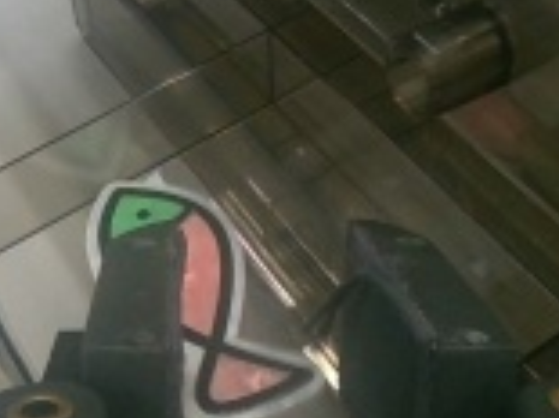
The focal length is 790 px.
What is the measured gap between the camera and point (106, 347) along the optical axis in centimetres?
7.3

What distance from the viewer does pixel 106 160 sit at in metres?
0.20

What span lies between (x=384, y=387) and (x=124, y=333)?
0.03 m

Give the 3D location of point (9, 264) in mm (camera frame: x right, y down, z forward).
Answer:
(-62, 13, 174)

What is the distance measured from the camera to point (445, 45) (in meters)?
0.09

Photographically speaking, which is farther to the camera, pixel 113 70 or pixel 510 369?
pixel 113 70

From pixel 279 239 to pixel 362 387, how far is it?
9.2cm

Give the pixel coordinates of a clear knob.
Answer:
[384, 16]

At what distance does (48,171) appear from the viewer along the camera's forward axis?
19.2 centimetres

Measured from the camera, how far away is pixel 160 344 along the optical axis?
7.4 cm

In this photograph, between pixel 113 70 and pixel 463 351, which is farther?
pixel 113 70

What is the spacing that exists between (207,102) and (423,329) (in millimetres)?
139

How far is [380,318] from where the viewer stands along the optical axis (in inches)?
3.30

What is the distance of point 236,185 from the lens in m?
0.19

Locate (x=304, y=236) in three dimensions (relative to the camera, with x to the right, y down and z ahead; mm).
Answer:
(5, 6, 179)

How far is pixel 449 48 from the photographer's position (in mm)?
91
